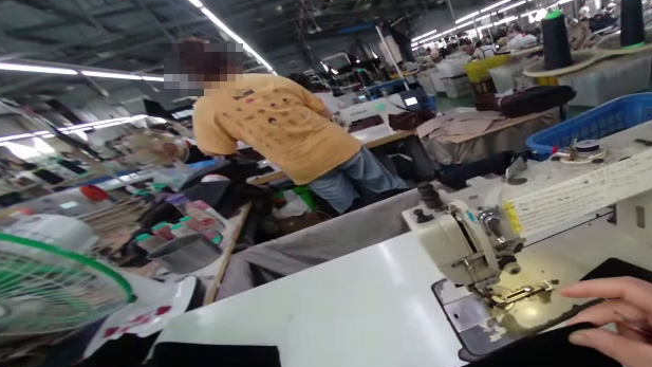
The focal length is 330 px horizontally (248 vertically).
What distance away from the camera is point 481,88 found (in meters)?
5.443

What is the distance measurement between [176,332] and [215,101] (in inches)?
48.43

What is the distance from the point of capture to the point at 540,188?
0.920 ft

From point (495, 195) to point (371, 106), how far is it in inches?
73.50

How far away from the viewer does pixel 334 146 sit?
1693 millimetres

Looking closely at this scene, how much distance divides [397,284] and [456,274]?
34.1 cm

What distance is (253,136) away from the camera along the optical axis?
169.0 cm

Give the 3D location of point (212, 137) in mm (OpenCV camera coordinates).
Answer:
(-421, -239, 1758)

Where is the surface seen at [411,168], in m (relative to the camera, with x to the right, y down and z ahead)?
(0.562, -0.154, 2.339)

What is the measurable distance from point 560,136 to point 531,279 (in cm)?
98.5

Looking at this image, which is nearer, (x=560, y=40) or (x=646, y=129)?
(x=646, y=129)

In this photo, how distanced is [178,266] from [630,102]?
72.97 inches

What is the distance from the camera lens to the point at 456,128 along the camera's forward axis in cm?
148.4

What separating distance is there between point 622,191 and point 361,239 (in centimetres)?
91.9

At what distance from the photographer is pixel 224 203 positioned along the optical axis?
1700 mm

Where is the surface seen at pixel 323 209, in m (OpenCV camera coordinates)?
(-0.007, 0.198, 2.122)

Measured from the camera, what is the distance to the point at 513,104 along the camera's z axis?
1486 mm

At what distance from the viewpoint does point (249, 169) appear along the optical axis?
6.890ft

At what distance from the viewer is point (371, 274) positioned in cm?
68.3
